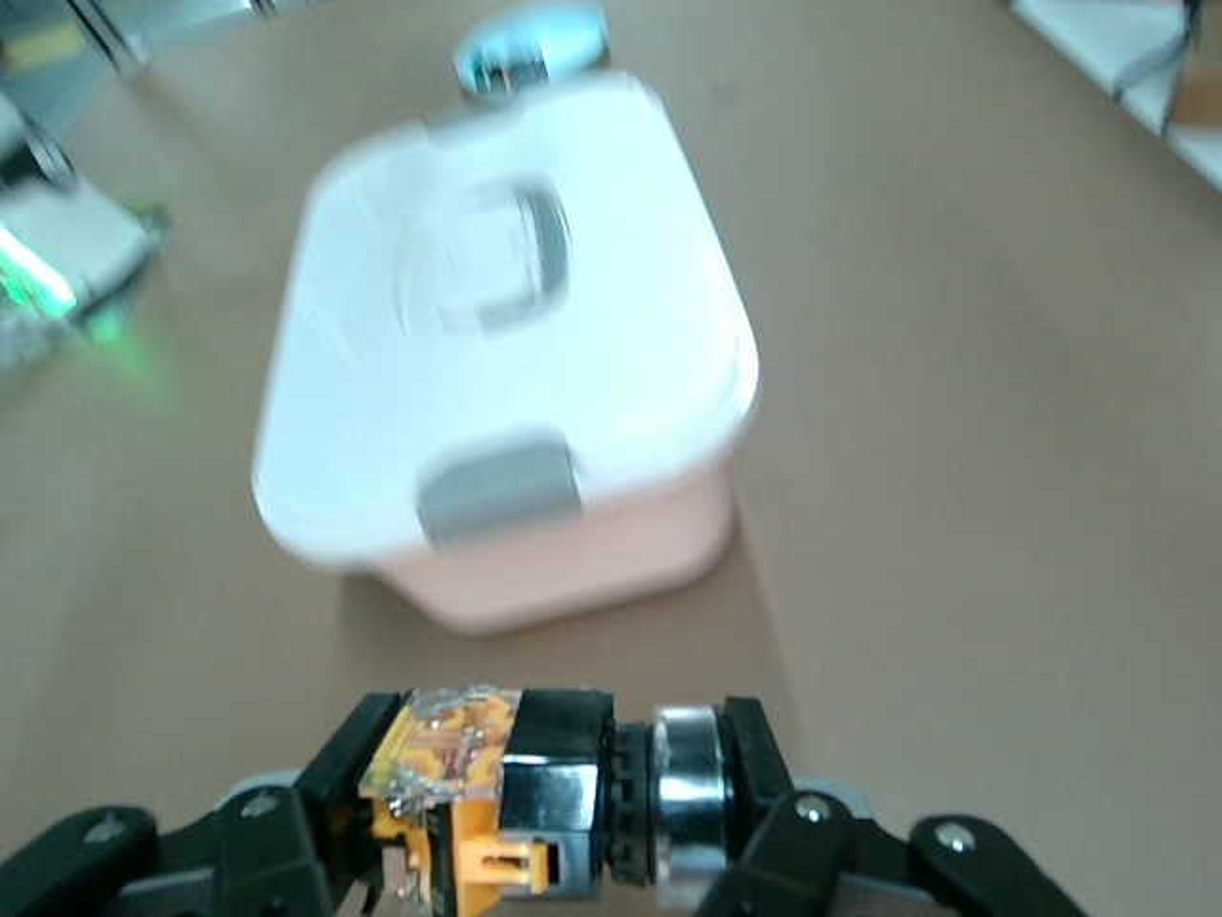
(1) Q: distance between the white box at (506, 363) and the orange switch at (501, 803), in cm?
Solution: around 24 cm
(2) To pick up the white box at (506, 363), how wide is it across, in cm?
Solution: around 23 cm
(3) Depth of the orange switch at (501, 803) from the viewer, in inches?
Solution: around 5 in
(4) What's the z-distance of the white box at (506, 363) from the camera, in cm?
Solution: around 34 cm
